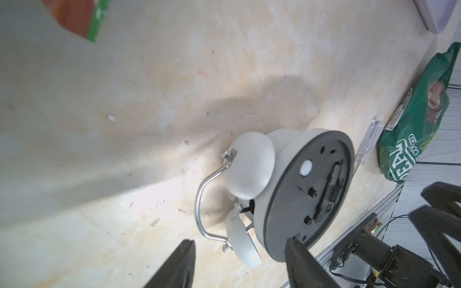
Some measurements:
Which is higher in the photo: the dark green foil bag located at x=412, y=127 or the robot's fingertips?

The dark green foil bag located at x=412, y=127.

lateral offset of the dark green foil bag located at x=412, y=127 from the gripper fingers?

0.324 metres right.

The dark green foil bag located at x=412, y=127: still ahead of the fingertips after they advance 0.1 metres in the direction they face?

Yes.

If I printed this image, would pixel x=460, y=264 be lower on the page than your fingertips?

Yes.

